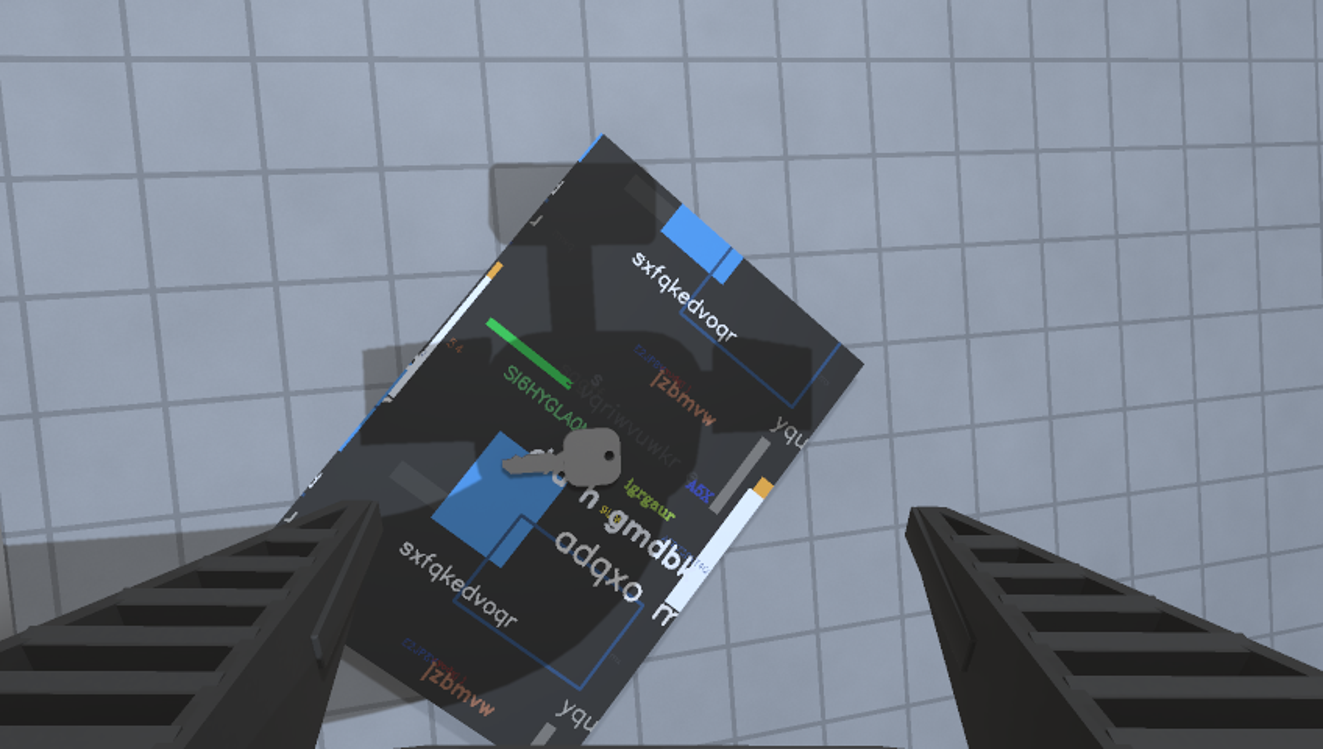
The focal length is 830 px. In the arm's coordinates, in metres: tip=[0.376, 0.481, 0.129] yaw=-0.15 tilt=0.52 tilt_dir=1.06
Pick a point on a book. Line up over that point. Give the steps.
Book: pixel (532, 367)
Spot straight below the gripper: (537, 414)
Error right in the image ≈ -0.002 m
Error up in the image ≈ 0.017 m
Image right, in the arm's axes = (cos(yaw), sin(yaw)) = (cos(-0.15), sin(-0.15)) = (0.989, -0.149)
Image up, in the arm's axes = (-sin(yaw), cos(yaw)) = (0.149, 0.989)
Move = error right × image right + error up × image up = -0.002 × (0.989, -0.149) + 0.017 × (0.149, 0.989) = (0.001, 0.017) m
Goal = tip + move = (0.376, 0.481) + (0.001, 0.017) = (0.377, 0.498) m
Length of the move = √(0.001² + 0.017²) = 0.017 m
Lined up already (within 0.02 m)? 0.017 < 0.02, so yes
